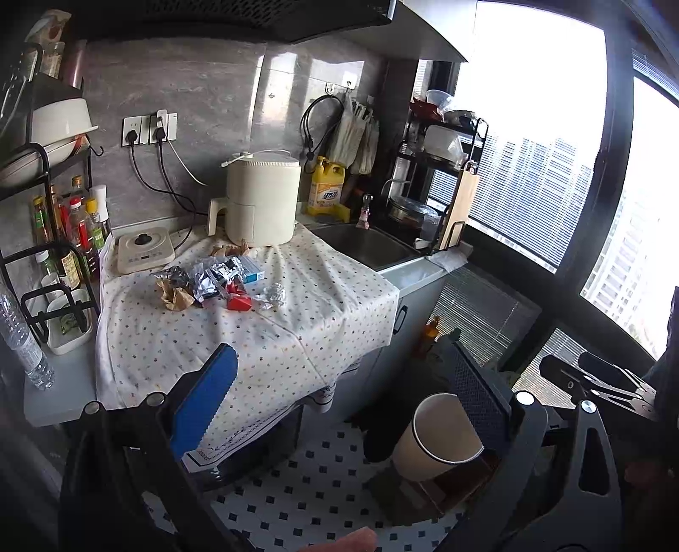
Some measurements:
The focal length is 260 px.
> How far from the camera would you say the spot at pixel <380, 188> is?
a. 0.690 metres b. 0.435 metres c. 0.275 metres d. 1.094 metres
d. 1.094 metres
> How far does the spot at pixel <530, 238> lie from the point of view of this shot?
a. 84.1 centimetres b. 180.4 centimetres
a. 84.1 centimetres
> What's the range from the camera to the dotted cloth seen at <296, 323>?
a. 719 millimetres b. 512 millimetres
b. 512 millimetres
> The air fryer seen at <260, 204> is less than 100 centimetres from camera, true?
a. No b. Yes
b. Yes
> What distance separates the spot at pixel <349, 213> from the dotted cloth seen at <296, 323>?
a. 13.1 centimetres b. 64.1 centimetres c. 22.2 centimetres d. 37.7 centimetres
b. 64.1 centimetres
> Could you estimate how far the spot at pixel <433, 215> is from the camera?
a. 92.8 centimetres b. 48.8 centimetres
a. 92.8 centimetres
